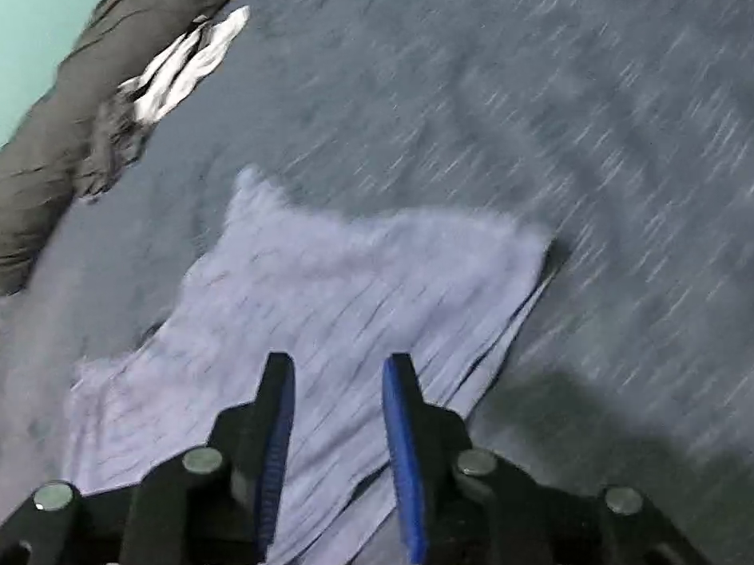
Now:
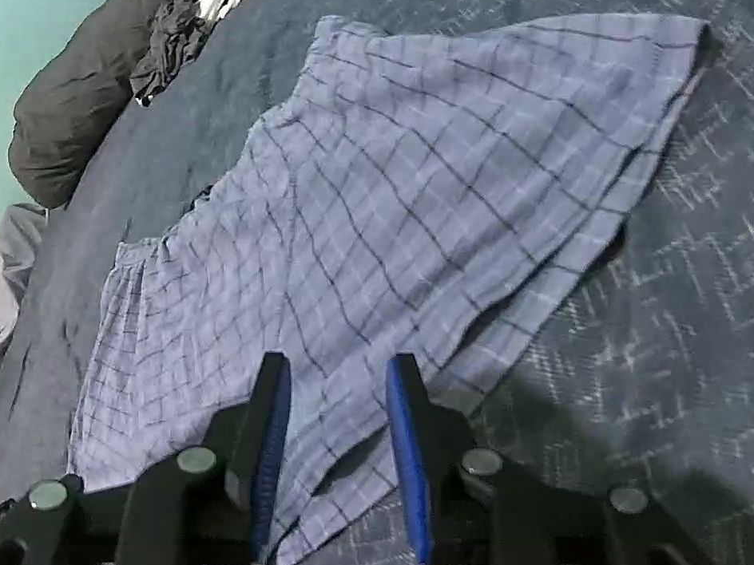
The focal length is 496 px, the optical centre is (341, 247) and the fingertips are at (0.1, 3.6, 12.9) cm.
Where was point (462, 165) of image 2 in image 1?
[354, 348]
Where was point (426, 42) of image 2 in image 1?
[326, 226]
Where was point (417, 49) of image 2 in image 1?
[318, 233]
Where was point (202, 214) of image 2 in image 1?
[151, 355]
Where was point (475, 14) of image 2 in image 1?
[369, 189]
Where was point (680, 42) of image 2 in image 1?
[530, 254]
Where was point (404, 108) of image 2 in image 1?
[309, 287]
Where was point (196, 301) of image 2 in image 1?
[153, 430]
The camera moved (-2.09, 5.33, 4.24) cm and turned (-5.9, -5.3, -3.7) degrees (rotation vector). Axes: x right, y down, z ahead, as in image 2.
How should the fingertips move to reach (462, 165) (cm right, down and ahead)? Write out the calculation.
In image 1: (354, 348)
Lens distortion: small
Corrected for the turn = (354, 348) rotated by (5.9, 5.3, 3.7) degrees = (395, 298)
Parallax in y = 298 - 165 = 133 px
Pixels from centre = 298 - 247 = 51 px
Depth = (focal length * move down - pixels from centre * move ahead) / parallax = (496 * 5.33 - 51 * 4.24) / 133 = (2643.68 - 216.24) / 133 = 2427.44 / 133 = 18.3 cm
Right of the camera: about 4.6 cm
Down from the camera: about -3.1 cm
From the fingertips = (right, down, depth) - fingertips = (4.6, -3.1, 18.3) - (0.1, 3.6, 12.9) = (4.5, -6.7, 5.4) cm
Between the fingers? no
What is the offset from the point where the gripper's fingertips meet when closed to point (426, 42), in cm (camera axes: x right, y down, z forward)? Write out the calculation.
In image 1: (326, 226)
Lens distortion: too large to triangulate
Depth: about 20.4 cm
Right of the camera: about 3.8 cm
Down from the camera: about -9.1 cm
From the fingertips = (right, down, depth) - fingertips = (3.8, -9.1, 20.4) - (0.1, 3.6, 12.9) = (3.7, -12.7, 7.5) cm
Between the fingers? no
